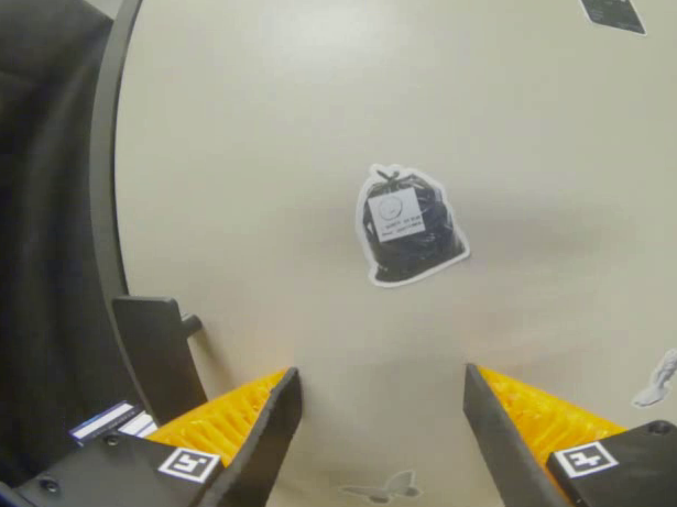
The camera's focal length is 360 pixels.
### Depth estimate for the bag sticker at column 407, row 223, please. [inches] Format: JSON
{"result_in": 5.6}

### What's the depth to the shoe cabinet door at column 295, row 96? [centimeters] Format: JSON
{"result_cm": 14.4}

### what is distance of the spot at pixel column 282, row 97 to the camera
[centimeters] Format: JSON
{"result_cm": 14.5}

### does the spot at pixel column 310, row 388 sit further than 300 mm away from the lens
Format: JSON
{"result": false}

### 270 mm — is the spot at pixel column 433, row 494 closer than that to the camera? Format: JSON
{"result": true}

